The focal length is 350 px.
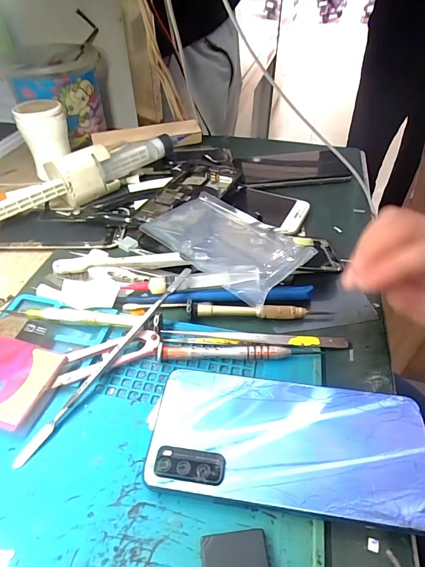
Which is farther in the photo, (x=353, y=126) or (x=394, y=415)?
(x=353, y=126)

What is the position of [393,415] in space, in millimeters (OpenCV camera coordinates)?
(109, 80, 212)

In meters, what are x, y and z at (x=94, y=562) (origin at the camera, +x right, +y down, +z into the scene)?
(-0.058, 0.136, 0.172)

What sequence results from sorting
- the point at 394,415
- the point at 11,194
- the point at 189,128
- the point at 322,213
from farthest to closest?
the point at 189,128, the point at 11,194, the point at 322,213, the point at 394,415

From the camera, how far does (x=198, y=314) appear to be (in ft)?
0.911

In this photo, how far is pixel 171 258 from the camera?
29.7 cm

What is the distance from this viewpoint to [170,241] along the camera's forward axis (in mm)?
304

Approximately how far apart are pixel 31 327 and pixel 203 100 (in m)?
0.576

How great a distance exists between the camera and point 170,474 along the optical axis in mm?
189

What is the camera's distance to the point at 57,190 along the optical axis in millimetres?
376

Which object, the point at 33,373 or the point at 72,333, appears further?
the point at 72,333

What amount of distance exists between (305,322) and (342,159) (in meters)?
0.189

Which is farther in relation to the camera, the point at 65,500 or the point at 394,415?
the point at 394,415

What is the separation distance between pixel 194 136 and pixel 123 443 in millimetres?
423

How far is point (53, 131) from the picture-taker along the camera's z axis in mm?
402

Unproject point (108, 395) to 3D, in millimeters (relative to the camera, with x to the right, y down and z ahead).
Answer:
(-70, 75, 235)

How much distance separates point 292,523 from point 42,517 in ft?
0.431

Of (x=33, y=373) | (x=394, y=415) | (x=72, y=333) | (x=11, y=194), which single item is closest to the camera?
(x=394, y=415)

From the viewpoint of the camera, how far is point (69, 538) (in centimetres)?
17.8

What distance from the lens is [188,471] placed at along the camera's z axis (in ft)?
0.626

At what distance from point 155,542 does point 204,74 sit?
682mm

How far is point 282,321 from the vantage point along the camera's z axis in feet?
0.920
